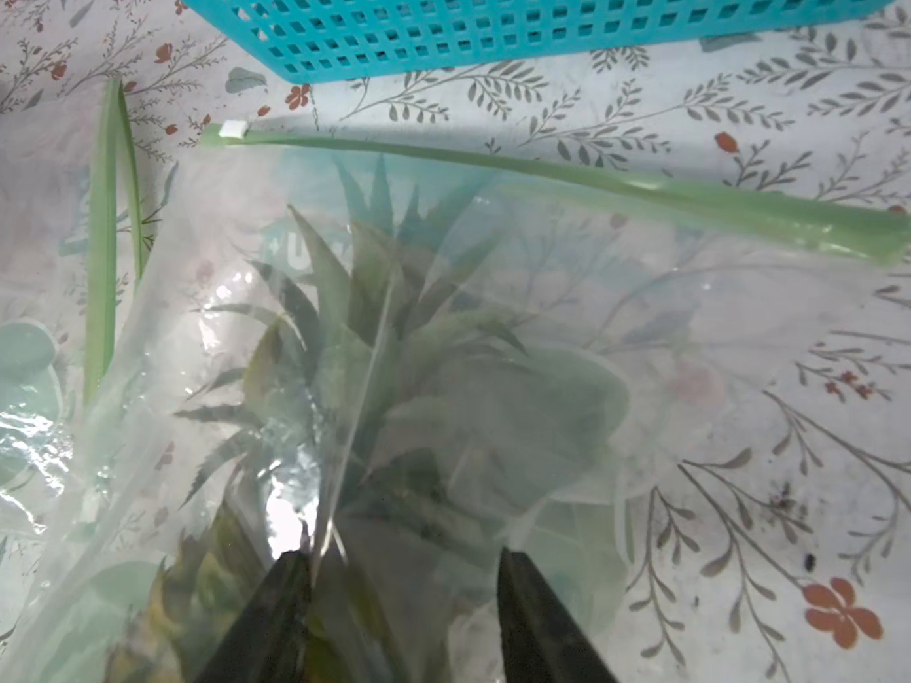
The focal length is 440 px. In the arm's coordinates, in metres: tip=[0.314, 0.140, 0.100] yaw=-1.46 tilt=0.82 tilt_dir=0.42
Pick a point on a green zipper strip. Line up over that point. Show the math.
Green zipper strip: at (857, 232)
Going straight down, the gripper lands at: (474, 535)
Gap right in the picture ~ 0.141 m
Gap up in the picture ~ 0.098 m
Picture right, in the arm's axes = (cos(yaw), sin(yaw)) = (cos(-1.46), sin(-1.46)) = (0.111, -0.994)
Picture up, in the arm's axes = (-sin(yaw), cos(yaw)) = (0.994, 0.111)
Move = gap right * picture right + gap up * picture up = 0.141 * (0.111, -0.994) + 0.098 * (0.994, 0.111) = (0.113, -0.129) m
Target = tip + move = (0.314, 0.140) + (0.113, -0.129) = (0.427, 0.011) m
Distance to move = sqrt(0.113**2 + (-0.129)**2) = 0.171 m
Already lined up (within 0.02 m)? 0.171 >= 0.02, so no
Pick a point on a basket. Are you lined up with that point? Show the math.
Basket: at (333, 12)
Going straight down, the gripper lands at: (474, 535)
Gap right in the picture ~ -0.049 m
Gap up in the picture ~ 0.214 m
Picture right, in the arm's axes = (cos(yaw), sin(yaw)) = (cos(-1.46), sin(-1.46)) = (0.111, -0.994)
Picture up, in the arm's axes = (-sin(yaw), cos(yaw)) = (0.994, 0.111)
Move = gap right * picture right + gap up * picture up = -0.049 * (0.111, -0.994) + 0.214 * (0.994, 0.111) = (0.207, 0.072) m
Target = tip + move = (0.314, 0.140) + (0.207, 0.072) = (0.521, 0.212) m
Distance to move = sqrt(0.207**2 + 0.072**2) = 0.219 m
Lined up (within 0.02 m)? 0.219 >= 0.02, so no
